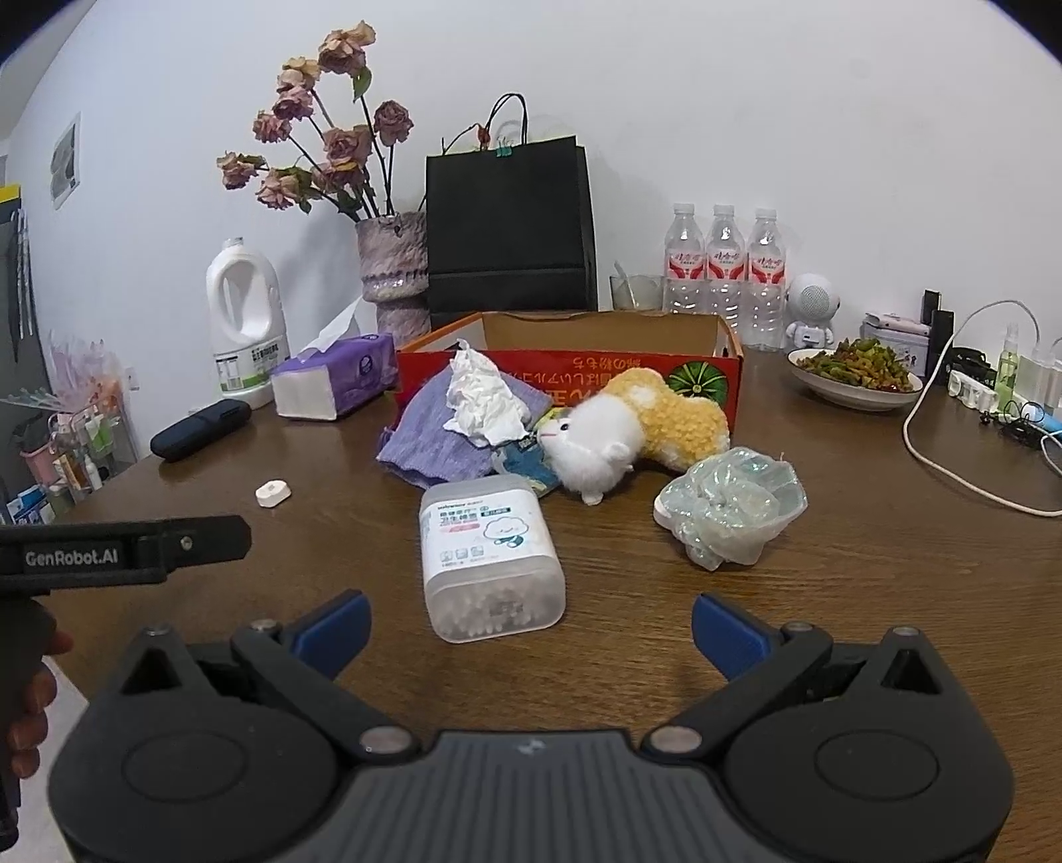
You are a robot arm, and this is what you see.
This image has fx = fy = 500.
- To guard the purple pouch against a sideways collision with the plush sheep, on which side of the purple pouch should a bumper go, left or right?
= right
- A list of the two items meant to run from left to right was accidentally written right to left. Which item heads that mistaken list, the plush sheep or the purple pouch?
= the plush sheep
